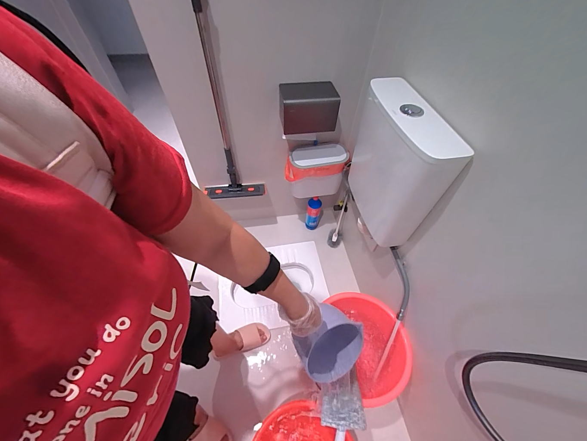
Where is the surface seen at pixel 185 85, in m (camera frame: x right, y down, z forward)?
(-0.399, -0.499, 0.915)

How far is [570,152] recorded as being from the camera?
1.587 ft

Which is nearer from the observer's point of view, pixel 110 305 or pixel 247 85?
pixel 110 305

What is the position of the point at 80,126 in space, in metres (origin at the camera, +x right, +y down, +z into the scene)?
(-0.126, -0.056, 0.146)

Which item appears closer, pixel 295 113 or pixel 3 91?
pixel 3 91

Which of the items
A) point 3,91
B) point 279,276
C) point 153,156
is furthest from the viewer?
point 279,276

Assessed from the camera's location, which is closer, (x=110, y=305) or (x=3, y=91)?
(x=3, y=91)

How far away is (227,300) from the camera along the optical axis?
1.242 meters

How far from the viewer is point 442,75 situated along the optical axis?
0.641 meters

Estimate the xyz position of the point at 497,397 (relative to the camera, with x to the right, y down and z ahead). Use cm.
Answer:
(44.4, 38.6, 54.0)

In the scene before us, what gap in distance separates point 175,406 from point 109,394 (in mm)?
643

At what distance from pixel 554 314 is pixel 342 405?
530 mm

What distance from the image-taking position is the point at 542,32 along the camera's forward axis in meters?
0.462

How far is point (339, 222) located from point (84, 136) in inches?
51.75

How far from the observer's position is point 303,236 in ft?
4.884

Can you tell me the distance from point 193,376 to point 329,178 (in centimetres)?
103.9

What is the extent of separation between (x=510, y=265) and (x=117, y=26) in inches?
49.59

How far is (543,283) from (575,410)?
25.5cm

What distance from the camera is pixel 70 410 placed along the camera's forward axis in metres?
0.131

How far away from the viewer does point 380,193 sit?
1.179m

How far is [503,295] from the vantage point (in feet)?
2.015

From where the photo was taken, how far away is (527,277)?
23.04 inches

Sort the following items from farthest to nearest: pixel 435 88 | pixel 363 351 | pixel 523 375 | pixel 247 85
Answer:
pixel 247 85 > pixel 363 351 > pixel 435 88 > pixel 523 375
